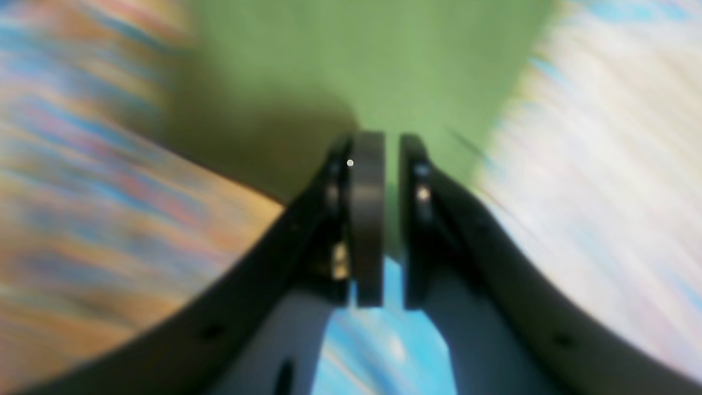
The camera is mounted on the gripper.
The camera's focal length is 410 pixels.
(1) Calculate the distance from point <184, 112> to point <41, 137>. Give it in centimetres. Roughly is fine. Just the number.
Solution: 6
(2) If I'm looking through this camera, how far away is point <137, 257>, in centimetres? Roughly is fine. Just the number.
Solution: 18
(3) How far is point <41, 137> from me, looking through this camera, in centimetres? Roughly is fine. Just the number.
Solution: 19
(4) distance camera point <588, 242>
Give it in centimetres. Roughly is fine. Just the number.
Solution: 19
